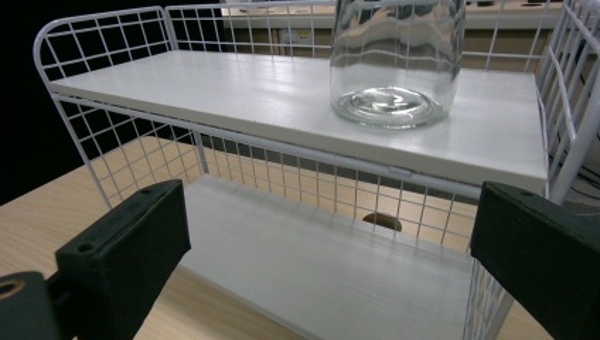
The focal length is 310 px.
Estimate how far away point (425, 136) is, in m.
0.145
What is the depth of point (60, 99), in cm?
29.8
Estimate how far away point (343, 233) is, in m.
0.362
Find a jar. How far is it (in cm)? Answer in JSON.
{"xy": [398, 37], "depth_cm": 13.6}
